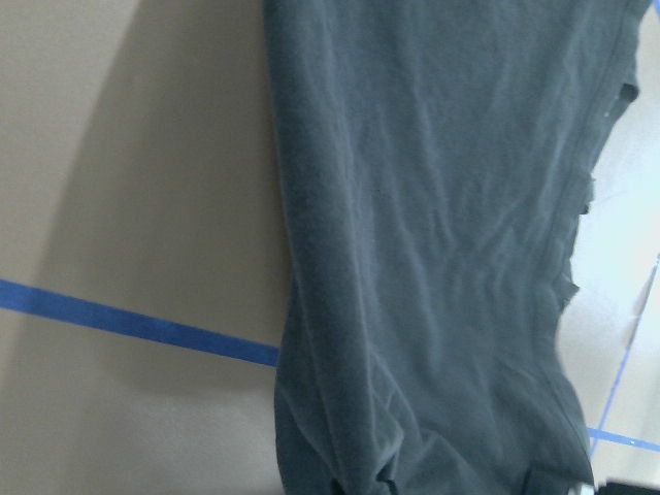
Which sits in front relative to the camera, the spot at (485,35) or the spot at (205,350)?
the spot at (205,350)
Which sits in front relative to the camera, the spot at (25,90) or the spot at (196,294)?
the spot at (25,90)
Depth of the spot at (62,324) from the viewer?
roughly 18.9 cm
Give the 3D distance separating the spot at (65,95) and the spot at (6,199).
roughly 4.4 cm
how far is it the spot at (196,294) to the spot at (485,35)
roughly 22.4 cm
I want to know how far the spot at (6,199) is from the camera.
roughly 17.4 cm
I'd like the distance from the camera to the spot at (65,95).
roughly 18.0 cm
